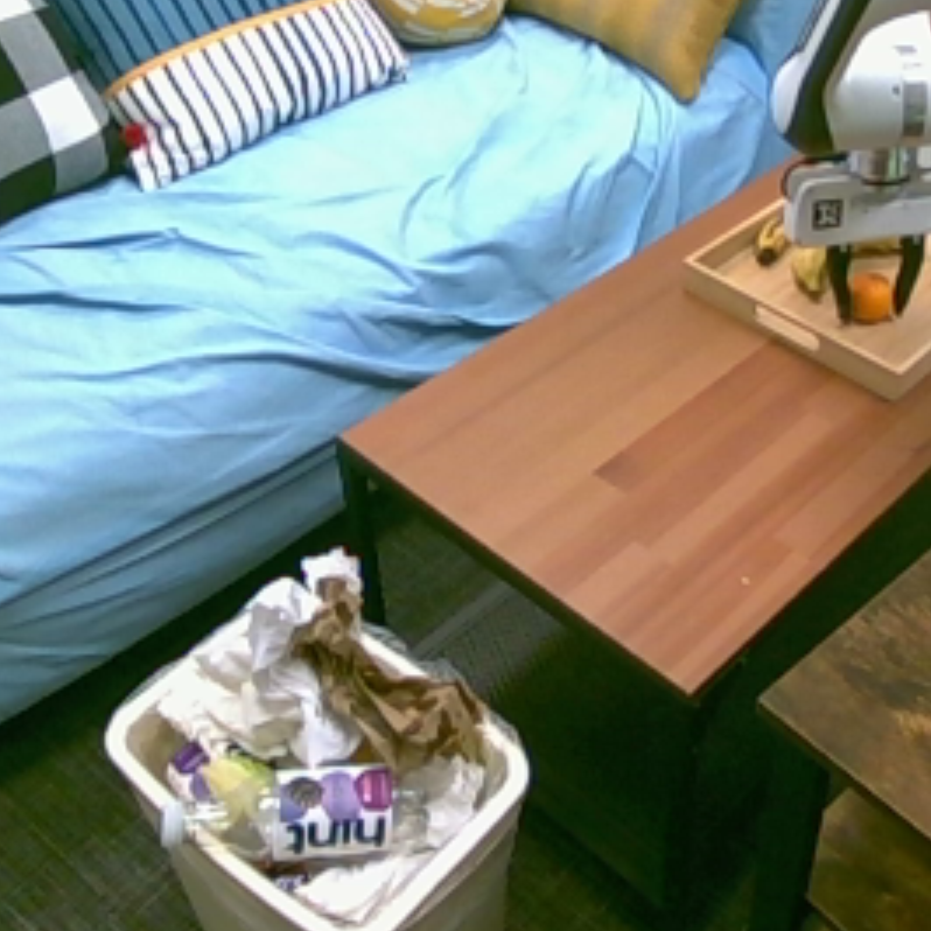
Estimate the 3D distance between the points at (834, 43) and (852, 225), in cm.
28.9
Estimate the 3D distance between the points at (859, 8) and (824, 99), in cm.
11.4
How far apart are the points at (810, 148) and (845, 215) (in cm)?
16.4
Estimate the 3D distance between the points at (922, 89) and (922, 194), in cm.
19.9
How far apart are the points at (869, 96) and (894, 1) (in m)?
0.14
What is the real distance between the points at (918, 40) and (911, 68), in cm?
4.4
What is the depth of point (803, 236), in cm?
141.8
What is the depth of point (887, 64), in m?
1.26
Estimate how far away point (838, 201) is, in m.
1.41
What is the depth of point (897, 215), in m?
1.43
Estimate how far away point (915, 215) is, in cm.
143.7
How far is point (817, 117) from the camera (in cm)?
124.5
